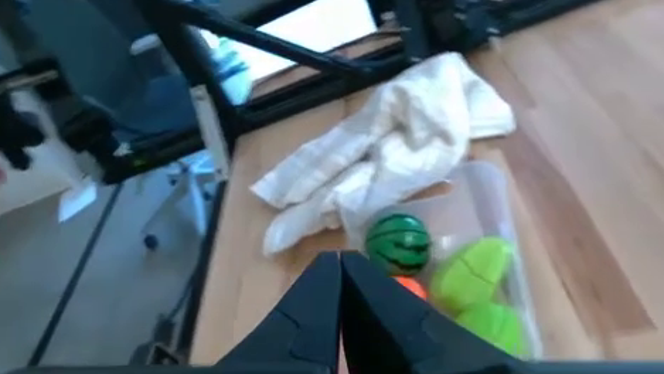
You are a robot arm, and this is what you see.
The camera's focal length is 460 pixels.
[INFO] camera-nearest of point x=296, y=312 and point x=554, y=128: Point x=296, y=312
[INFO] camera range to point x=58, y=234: 263.5 cm
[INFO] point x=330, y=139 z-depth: 57.9 cm
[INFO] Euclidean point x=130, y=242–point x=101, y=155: 162.7 cm
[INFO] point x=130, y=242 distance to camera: 225.3 cm
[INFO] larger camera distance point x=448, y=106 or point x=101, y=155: Point x=101, y=155
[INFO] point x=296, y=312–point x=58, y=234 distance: 305.3 cm
